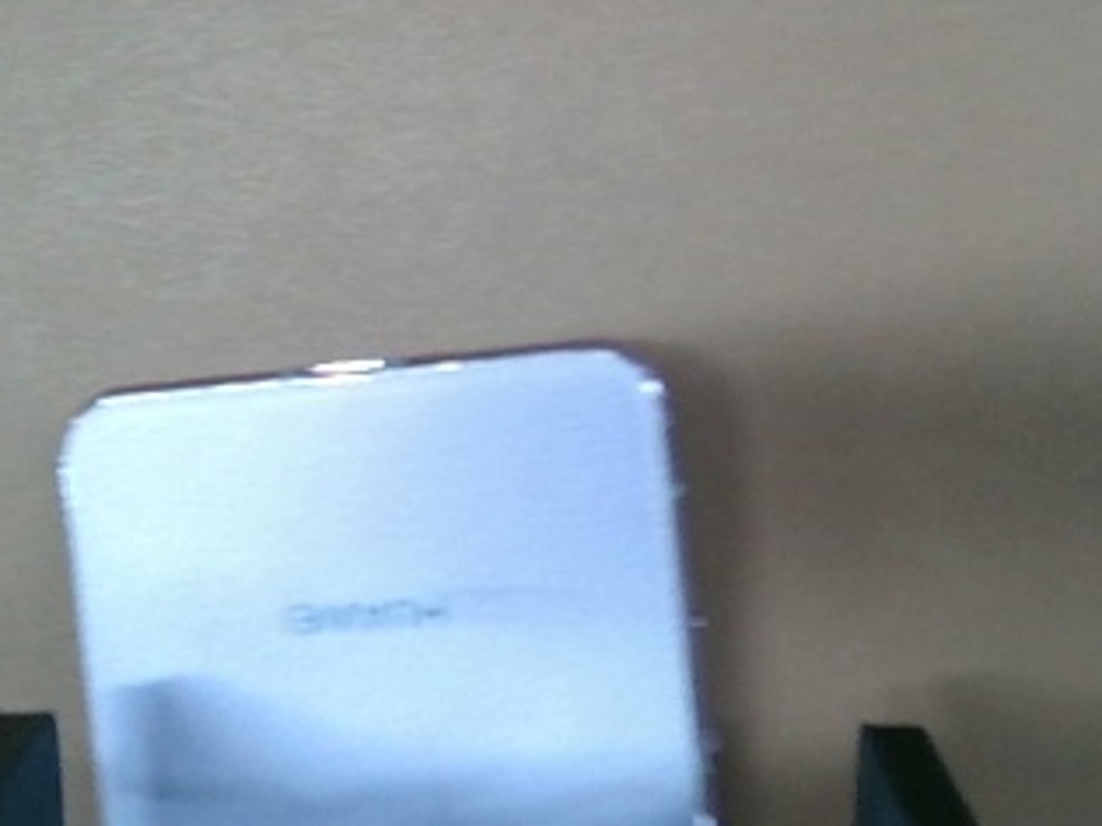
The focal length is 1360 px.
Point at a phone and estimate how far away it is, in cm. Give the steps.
Position in the image: (386, 624)
Opposite edges: (95, 762), (693, 694)
Span in pixels = √((693 − 95)² + (762 − 694)²) = 602 px
Physical span ≈ 7.3 cm
Depth = focal length × physical span / span in pixels = 1360 × 7.3 / 602 = 16.5 cm
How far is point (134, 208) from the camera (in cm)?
18.1
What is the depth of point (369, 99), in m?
0.178
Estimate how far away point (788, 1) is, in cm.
17.3
